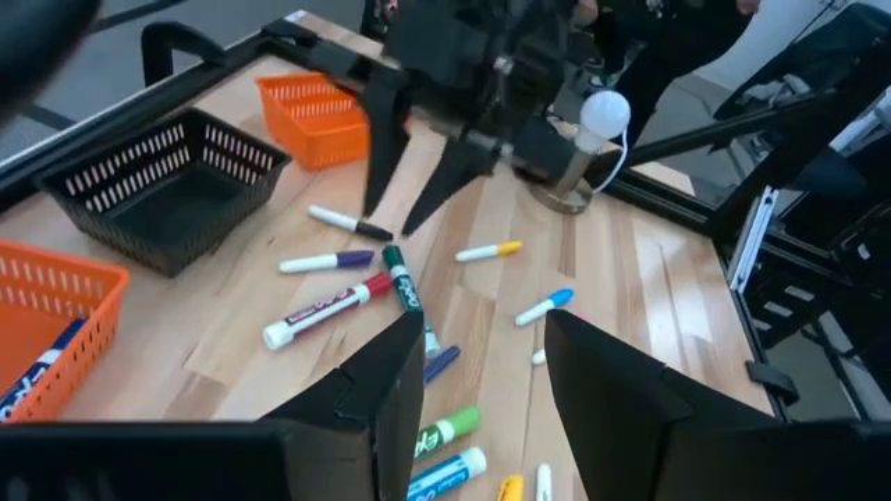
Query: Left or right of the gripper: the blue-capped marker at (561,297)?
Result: right
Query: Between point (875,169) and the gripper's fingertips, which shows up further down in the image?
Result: the gripper's fingertips
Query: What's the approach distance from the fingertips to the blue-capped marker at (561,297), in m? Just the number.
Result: 0.332
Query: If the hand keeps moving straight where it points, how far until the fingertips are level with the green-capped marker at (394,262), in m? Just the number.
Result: 0.301
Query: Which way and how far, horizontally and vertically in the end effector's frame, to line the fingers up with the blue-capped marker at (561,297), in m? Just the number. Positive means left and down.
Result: [-0.107, 0.147]
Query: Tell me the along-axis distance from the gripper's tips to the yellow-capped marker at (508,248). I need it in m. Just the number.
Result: 0.380
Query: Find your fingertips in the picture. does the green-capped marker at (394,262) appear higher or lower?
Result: higher
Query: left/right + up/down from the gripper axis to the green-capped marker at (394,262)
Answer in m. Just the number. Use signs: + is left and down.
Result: [0.062, 0.097]
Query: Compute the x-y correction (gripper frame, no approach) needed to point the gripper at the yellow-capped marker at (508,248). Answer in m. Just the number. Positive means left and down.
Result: [-0.056, 0.110]
